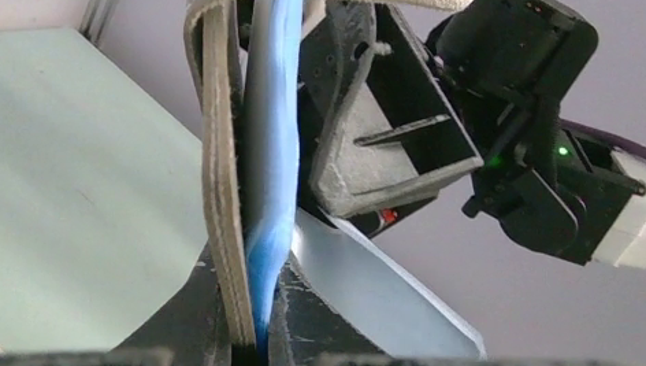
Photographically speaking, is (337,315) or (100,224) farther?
(100,224)

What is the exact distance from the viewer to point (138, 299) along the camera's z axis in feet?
1.874

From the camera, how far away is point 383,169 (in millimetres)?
220

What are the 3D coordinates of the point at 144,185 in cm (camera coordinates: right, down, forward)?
(-22.1, 0.3, 70.7)

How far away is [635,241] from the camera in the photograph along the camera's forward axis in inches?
13.93

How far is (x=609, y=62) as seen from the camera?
0.678 m

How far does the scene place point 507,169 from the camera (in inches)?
13.23

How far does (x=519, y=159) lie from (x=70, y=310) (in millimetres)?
406

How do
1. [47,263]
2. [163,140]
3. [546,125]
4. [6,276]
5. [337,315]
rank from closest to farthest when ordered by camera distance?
1. [337,315]
2. [546,125]
3. [6,276]
4. [47,263]
5. [163,140]

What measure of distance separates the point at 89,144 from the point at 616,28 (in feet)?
2.025

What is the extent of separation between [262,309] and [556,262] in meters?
0.721

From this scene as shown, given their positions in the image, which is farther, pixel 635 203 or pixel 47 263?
pixel 47 263

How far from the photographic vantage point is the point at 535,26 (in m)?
0.304

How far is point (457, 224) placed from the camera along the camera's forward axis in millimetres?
789

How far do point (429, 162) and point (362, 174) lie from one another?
4.3 centimetres

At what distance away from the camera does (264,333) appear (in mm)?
92

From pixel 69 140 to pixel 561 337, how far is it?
0.661m

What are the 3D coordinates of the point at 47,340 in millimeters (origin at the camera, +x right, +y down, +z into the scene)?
(-237, 135, 482)

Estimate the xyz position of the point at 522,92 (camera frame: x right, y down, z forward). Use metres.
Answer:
(0.104, -0.048, 0.322)

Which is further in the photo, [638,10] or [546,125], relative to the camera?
[638,10]

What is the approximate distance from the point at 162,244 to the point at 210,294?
22.38 inches

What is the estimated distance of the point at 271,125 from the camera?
102 mm

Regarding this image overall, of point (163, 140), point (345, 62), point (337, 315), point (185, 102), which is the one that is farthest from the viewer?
point (185, 102)
